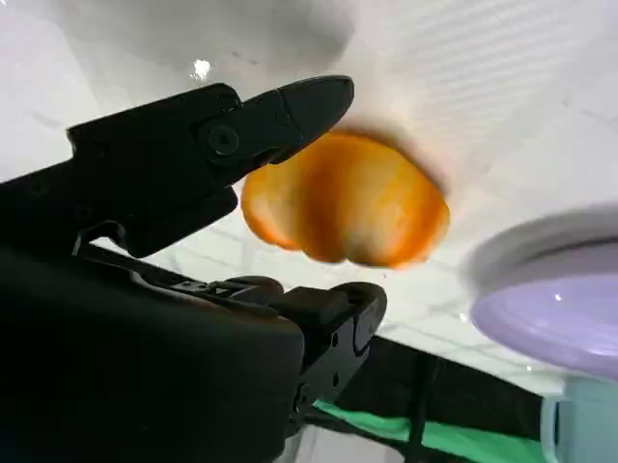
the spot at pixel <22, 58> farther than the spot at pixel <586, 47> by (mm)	82
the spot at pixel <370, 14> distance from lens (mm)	116
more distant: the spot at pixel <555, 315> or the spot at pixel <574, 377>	spot at pixel <574, 377>
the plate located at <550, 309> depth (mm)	251
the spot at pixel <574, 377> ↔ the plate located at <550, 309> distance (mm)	212
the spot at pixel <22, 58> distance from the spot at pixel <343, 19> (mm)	169
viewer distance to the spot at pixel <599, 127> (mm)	126
